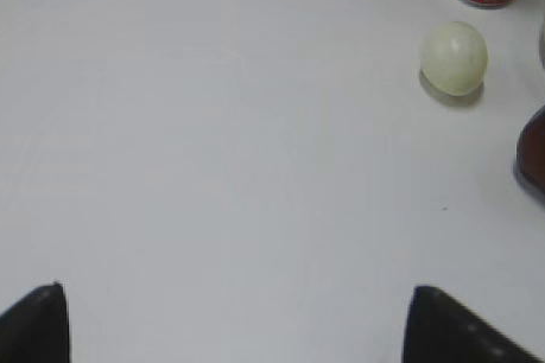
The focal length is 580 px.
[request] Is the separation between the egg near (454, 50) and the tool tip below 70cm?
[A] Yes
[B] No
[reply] A
